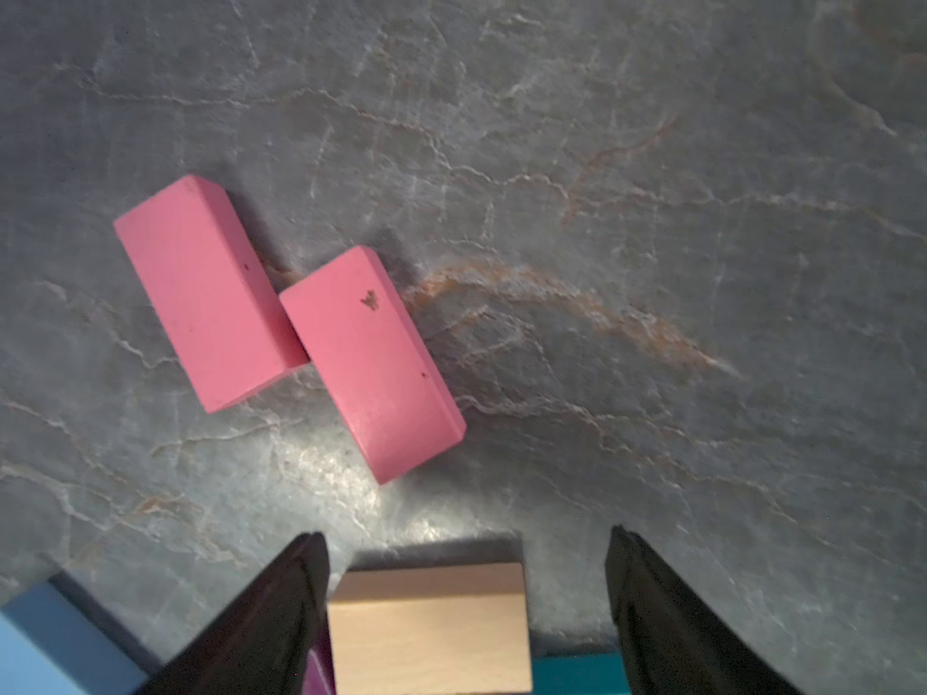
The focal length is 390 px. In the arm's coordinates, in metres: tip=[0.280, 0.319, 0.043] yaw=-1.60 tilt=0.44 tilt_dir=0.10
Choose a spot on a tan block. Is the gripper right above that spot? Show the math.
Tan block: pixel (427, 632)
Spot straight below the gripper: (469, 504)
Error right in the picture ≈ -0.011 m
Error up in the picture ≈ -0.030 m
Picture right, in the arm's axes = (cos(yaw), sin(yaw)) = (cos(-1.60), sin(-1.60)) = (-0.029, -1.000)
Picture up, in the arm's axes = (-sin(yaw), cos(yaw)) = (1.000, -0.029)
Move = error right × picture right + error up × picture up = -0.011 × (-0.029, -1.000) + (-0.030) × (1.000, -0.029) = (-0.030, 0.012) m
Target = tip + move = (0.280, 0.319) + (-0.030, 0.012) = (0.250, 0.331) m
Length of the move = √((-0.030)² + 0.012²) = 0.032 m
Lined up (within 0.02 m)? 0.032 ≥ 0.02, so no
